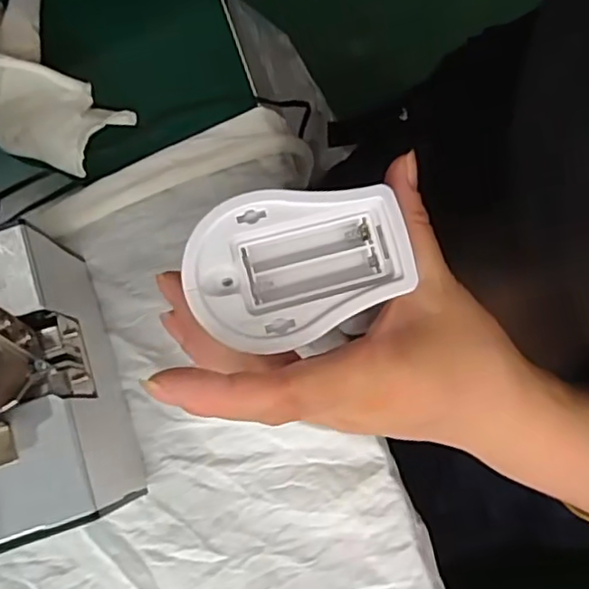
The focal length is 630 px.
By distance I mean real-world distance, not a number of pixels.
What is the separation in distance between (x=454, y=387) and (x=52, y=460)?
0.188m

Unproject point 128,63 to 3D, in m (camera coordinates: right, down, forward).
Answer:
(-0.098, -0.137, 0.363)

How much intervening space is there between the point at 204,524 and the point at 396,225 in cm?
17.9

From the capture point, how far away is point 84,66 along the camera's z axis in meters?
0.361

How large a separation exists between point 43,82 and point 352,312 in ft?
0.731

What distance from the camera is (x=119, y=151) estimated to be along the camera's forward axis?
0.345 meters

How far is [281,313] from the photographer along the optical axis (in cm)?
24.4

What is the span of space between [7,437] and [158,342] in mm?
99

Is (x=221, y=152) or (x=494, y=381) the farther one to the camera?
(x=221, y=152)

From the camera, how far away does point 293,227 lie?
250mm

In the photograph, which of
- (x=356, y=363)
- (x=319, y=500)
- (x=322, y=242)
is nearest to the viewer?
(x=356, y=363)

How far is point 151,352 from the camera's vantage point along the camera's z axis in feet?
1.092

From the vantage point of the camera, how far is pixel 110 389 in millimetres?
326

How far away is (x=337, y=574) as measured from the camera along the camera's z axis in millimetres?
311

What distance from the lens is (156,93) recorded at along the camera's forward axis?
357 mm

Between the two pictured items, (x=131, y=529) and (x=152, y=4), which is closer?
(x=131, y=529)

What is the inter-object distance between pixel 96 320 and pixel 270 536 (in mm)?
143

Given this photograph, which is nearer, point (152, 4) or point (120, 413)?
point (120, 413)

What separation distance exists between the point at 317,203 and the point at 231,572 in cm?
18.8

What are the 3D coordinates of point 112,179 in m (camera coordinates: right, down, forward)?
(-0.100, -0.064, 0.341)

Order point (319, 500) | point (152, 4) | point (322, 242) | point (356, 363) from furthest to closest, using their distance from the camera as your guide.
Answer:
point (152, 4)
point (319, 500)
point (322, 242)
point (356, 363)

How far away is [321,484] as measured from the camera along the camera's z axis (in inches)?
12.48

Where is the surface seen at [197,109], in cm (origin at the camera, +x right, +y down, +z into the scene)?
(-5.5, -10.6, 35.2)
